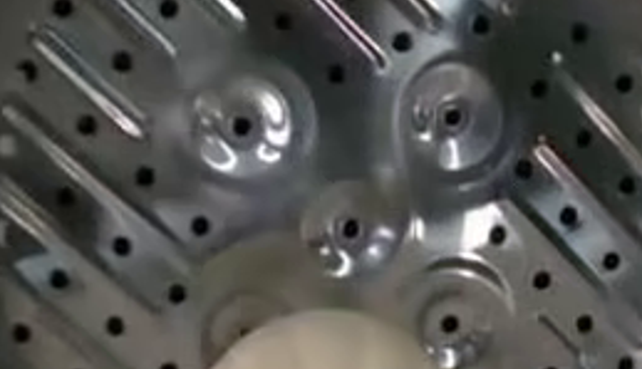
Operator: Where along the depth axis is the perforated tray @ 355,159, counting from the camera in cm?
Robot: 27.9cm
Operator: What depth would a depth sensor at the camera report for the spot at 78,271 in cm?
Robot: 26.6cm
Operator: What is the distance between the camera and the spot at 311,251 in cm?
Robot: 27.9cm
